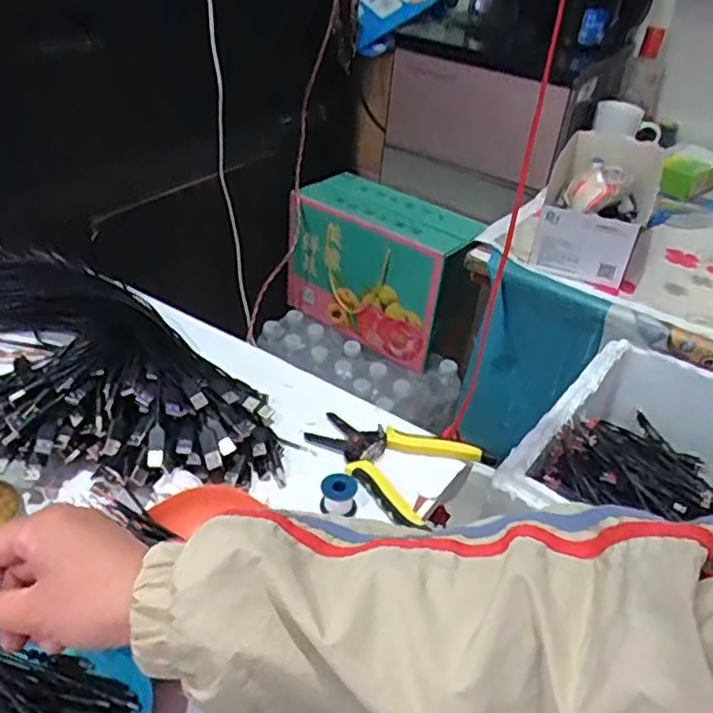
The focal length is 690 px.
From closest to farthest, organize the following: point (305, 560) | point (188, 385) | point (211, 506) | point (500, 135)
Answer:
1. point (305, 560)
2. point (211, 506)
3. point (188, 385)
4. point (500, 135)

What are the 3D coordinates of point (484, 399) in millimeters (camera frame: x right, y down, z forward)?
(186, 63, 1000)

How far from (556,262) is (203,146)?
1.683 feet

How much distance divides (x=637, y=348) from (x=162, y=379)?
0.57 m

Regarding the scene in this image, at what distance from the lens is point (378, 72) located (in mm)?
1191

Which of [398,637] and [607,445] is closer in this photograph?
[398,637]

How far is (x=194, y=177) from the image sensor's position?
1.00 metres

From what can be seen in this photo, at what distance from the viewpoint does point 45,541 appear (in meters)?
0.36

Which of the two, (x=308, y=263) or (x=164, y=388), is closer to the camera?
(x=164, y=388)

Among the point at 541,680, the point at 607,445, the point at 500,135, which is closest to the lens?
the point at 541,680

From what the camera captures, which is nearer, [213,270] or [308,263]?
[213,270]

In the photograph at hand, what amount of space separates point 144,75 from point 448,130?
1.770 ft

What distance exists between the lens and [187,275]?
1093 millimetres

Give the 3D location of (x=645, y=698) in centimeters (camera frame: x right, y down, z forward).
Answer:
(11.4, 13.5, 27.2)

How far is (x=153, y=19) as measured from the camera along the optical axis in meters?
0.88

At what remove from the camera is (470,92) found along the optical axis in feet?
3.55

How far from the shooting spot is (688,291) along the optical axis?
893mm

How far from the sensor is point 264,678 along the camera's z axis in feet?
1.06

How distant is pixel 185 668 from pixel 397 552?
4.64 inches

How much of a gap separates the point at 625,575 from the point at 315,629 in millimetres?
142

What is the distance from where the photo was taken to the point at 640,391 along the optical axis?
858 mm

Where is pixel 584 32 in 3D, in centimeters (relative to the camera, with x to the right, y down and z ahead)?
(35.7, -50.7, 107.8)
